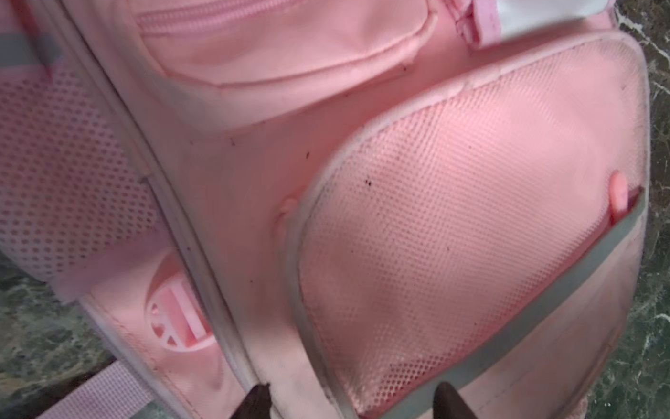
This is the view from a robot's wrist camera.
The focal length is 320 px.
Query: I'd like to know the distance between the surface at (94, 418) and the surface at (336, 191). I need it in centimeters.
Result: ~16.0 cm.
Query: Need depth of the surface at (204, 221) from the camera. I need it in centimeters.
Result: ~10.6 cm.
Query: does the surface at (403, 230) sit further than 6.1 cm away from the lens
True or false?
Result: True.
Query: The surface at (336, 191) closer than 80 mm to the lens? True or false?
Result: False.
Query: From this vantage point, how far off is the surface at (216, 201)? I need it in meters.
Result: ~0.106 m.
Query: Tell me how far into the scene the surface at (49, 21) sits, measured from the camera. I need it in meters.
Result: ~0.100 m.
